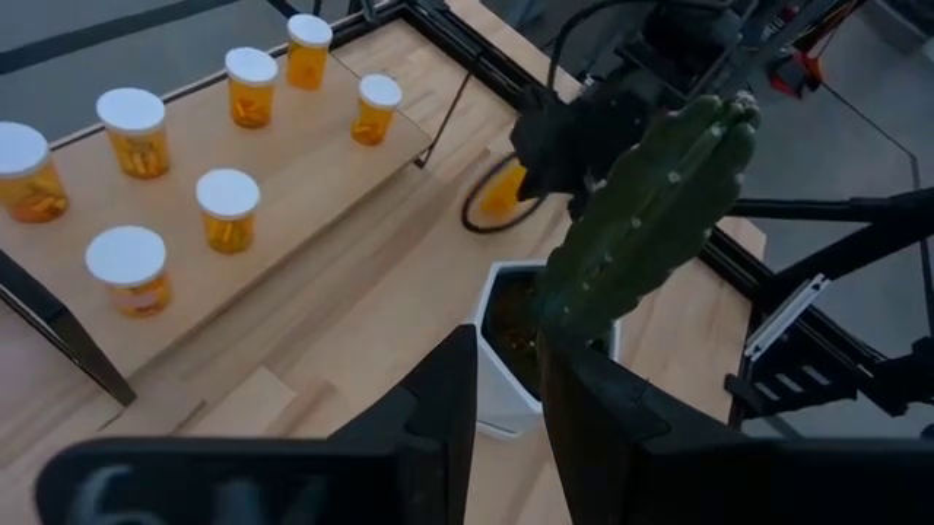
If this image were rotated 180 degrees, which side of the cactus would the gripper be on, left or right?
right
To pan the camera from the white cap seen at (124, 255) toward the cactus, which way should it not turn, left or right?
left
